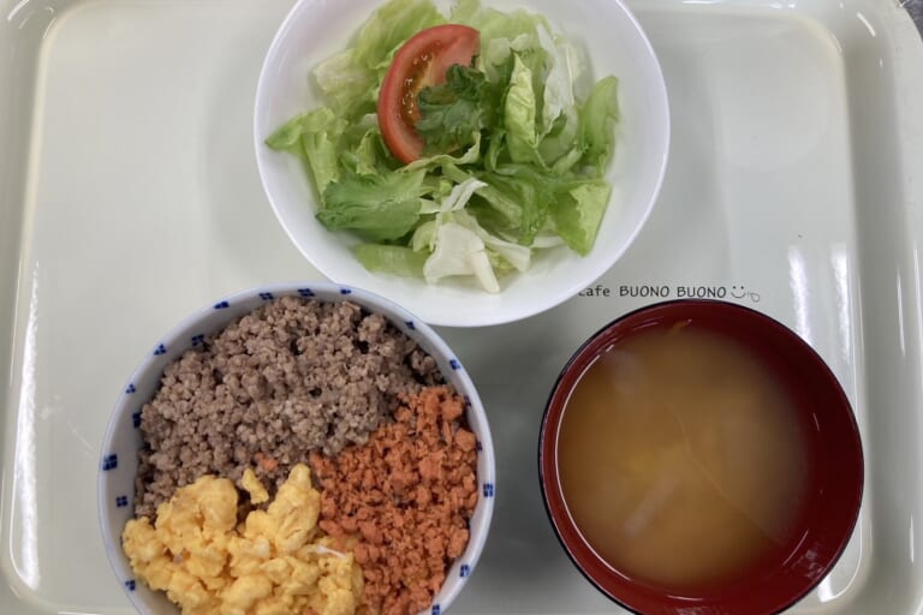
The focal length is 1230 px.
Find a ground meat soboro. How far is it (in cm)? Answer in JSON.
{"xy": [274, 395], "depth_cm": 41.2}
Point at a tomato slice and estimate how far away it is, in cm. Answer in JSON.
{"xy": [416, 77], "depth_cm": 46.2}
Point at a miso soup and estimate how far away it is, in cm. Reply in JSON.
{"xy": [683, 459], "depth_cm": 43.7}
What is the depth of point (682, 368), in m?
0.441
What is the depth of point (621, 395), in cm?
44.0
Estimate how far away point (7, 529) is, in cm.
46.4
